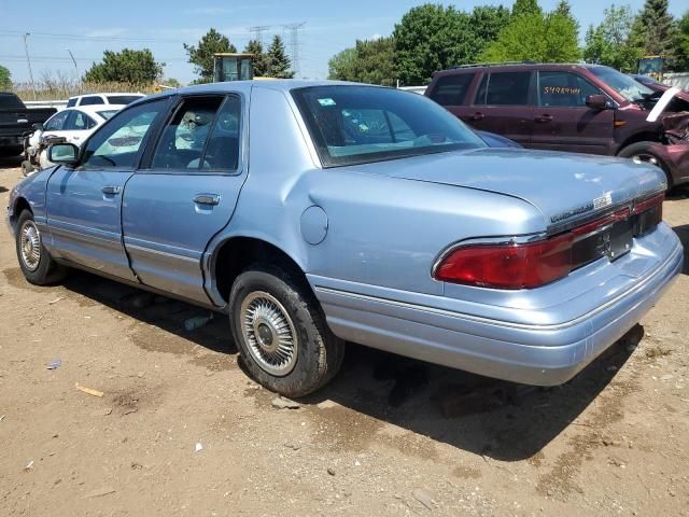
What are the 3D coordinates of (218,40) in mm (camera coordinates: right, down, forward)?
(-14425, -24860, 70500)

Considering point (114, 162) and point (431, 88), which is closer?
point (114, 162)

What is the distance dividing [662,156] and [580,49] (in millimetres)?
31941

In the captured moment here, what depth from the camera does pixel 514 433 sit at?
3012 millimetres

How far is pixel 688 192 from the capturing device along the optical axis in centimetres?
919

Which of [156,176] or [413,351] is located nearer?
[413,351]

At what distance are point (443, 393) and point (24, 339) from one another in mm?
3044

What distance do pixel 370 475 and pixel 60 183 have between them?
341 centimetres

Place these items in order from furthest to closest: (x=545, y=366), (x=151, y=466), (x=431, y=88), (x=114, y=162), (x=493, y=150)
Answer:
(x=431, y=88) > (x=114, y=162) > (x=493, y=150) > (x=151, y=466) > (x=545, y=366)

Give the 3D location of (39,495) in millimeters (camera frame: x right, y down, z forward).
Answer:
(-1337, 1040, 2709)

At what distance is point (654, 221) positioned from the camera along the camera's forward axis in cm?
339

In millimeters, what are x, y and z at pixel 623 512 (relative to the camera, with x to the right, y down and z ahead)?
(1104, 1002, 2443)

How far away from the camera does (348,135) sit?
10.9 feet

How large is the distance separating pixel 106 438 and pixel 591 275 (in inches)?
97.1

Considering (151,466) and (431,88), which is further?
(431,88)

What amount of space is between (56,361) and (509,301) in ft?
10.1

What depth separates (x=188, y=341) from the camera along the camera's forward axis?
4320 millimetres

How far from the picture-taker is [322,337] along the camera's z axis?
10.3 feet

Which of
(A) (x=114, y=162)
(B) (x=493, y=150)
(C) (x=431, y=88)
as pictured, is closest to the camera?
(B) (x=493, y=150)

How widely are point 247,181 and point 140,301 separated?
2197 mm

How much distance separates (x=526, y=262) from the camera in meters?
2.37

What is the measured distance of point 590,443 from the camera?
2.91 meters

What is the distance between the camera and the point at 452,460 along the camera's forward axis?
9.28 feet
